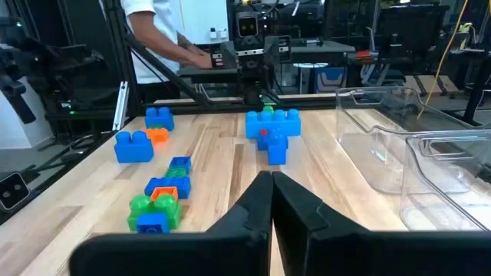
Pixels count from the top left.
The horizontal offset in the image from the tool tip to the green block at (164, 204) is 12.3 centimetres left.
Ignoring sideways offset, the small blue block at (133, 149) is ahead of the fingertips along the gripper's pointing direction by 34.8 centimetres.
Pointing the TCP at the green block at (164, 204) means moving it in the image down.
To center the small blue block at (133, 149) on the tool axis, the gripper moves 23.7 centimetres left and 13.4 centimetres down.
